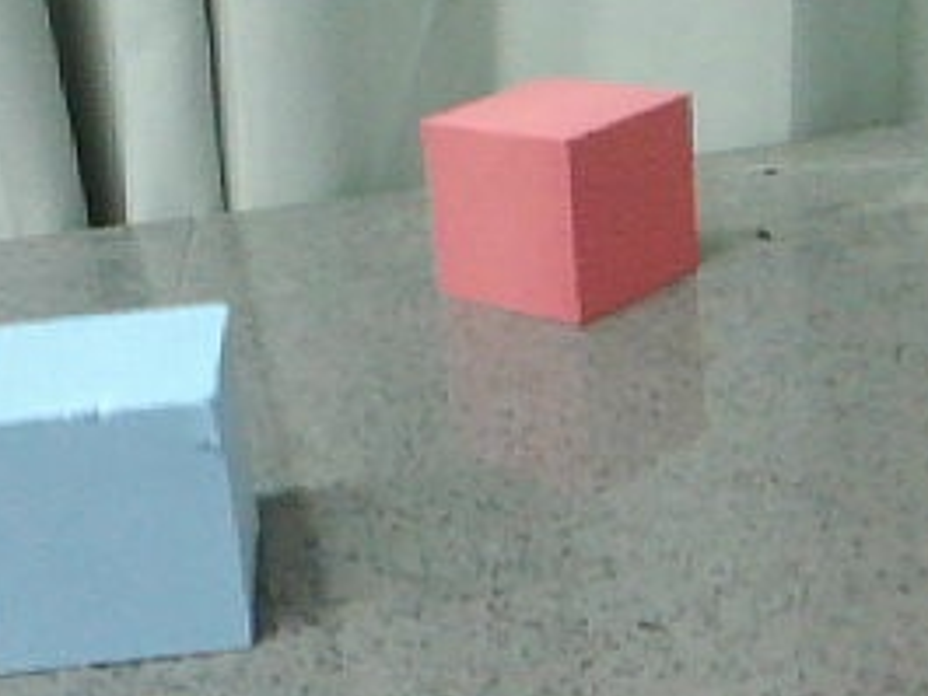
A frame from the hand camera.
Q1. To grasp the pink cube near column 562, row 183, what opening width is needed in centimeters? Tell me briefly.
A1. The true width of the pink cube near column 562, row 183 is 8.4 centimetres.

